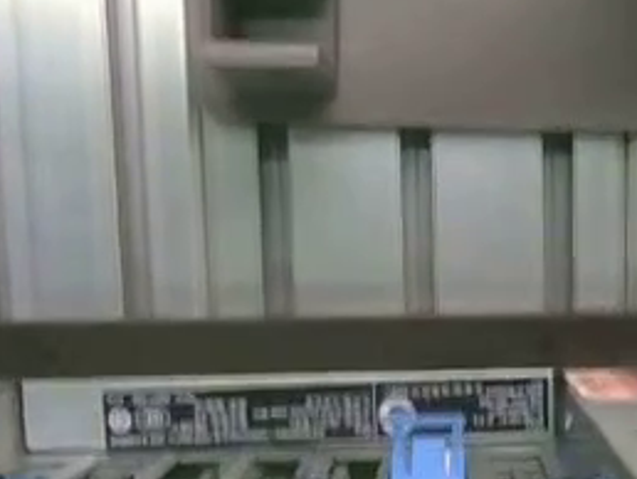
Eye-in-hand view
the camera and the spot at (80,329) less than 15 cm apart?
no
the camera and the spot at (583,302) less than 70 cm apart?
yes
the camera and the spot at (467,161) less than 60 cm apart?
yes
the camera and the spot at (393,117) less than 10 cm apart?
no
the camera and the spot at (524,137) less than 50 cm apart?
yes
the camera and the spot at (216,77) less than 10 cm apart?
no
